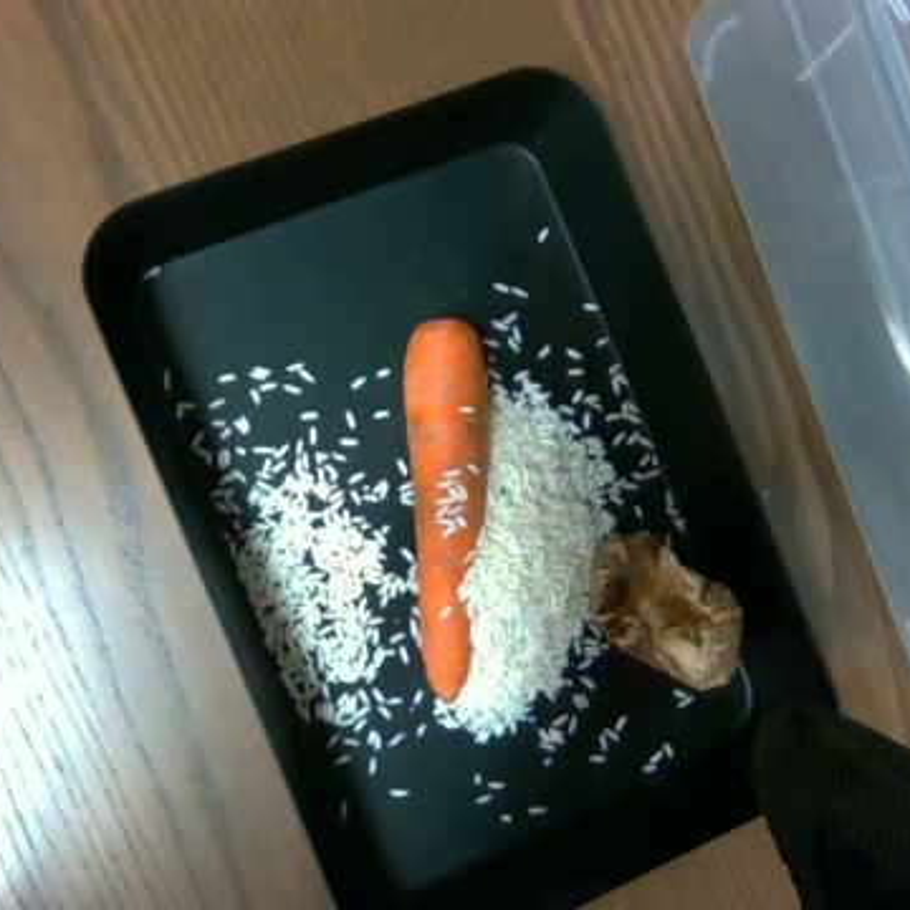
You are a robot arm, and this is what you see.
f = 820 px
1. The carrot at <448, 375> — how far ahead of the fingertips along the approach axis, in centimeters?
Roughly 20.2 cm.
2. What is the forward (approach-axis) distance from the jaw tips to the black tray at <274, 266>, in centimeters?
It's 23.7 cm.
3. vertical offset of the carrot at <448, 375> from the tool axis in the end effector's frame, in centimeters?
Move 3.0 cm down.
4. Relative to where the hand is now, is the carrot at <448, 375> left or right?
Right, that's it.
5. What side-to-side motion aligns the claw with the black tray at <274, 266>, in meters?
From here, 0.037 m left.
